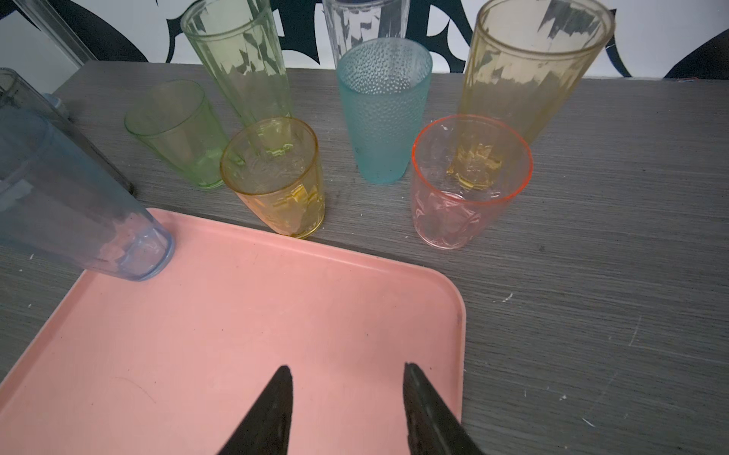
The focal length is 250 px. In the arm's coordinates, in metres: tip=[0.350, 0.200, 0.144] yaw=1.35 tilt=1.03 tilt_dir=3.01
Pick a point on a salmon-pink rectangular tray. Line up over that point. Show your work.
Salmon-pink rectangular tray: at (148, 365)
Going straight down, the gripper lands at: (371, 387)
Offset right in the image ≈ -0.200 m
Offset up in the image ≈ 0.019 m
Image right, in the arm's axes = (cos(yaw), sin(yaw)) = (cos(1.35), sin(1.35)) = (0.219, 0.976)
Image up, in the arm's axes = (-sin(yaw), cos(yaw)) = (-0.976, 0.219)
Move = offset right × image right + offset up × image up = -0.200 × (0.219, 0.976) + 0.019 × (-0.976, 0.219) = (-0.062, -0.191) m
Target = tip + move = (0.350, 0.200) + (-0.062, -0.191) = (0.288, 0.009) m
Distance to move = √((-0.062)² + (-0.191)²) = 0.201 m
Lined up before the move (within 0.02 m)? 0.201 ≥ 0.02, so no
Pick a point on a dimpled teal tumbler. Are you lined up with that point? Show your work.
Dimpled teal tumbler: at (383, 70)
Going straight down, the gripper lands at: (371, 387)
Offset right in the image ≈ 0.032 m
Offset up in the image ≈ 0.238 m
Image right, in the arm's axes = (cos(yaw), sin(yaw)) = (cos(1.35), sin(1.35)) = (0.219, 0.976)
Image up, in the arm's axes = (-sin(yaw), cos(yaw)) = (-0.976, 0.219)
Move = offset right × image right + offset up × image up = 0.032 × (0.219, 0.976) + 0.238 × (-0.976, 0.219) = (-0.225, 0.083) m
Target = tip + move = (0.350, 0.200) + (-0.225, 0.083) = (0.125, 0.283) m
Distance to move = √((-0.225)² + 0.083²) = 0.240 m
Lined up (within 0.02 m)? 0.240 ≥ 0.02, so no
